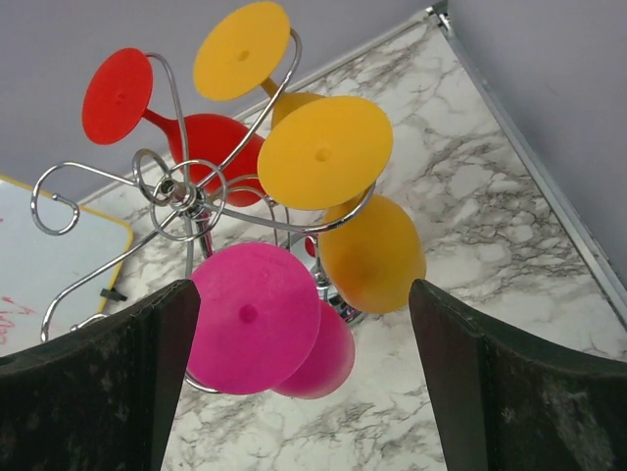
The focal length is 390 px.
Question: If the marble at x=497, y=245 were nudged away from the picture's centre line, which way would it travel, right or left?
Answer: right

Question: Where would you grab the marble at x=497, y=245, its left or right side, to pull it out toward the nearest side edge of the image?
Answer: right

